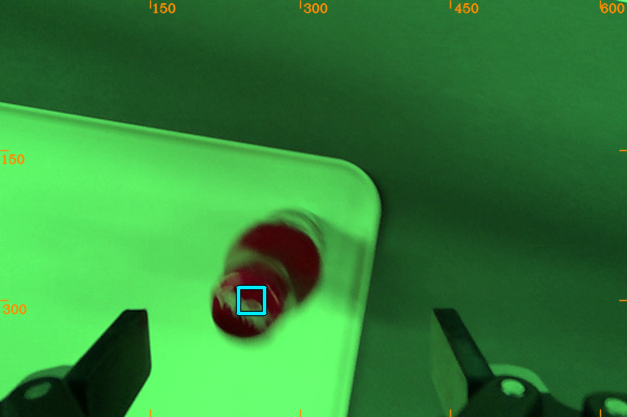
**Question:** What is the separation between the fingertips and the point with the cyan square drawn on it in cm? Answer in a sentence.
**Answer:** Straight-line range from the fingertips to the point with the cyan square drawn on it: 3.6 centimeters.

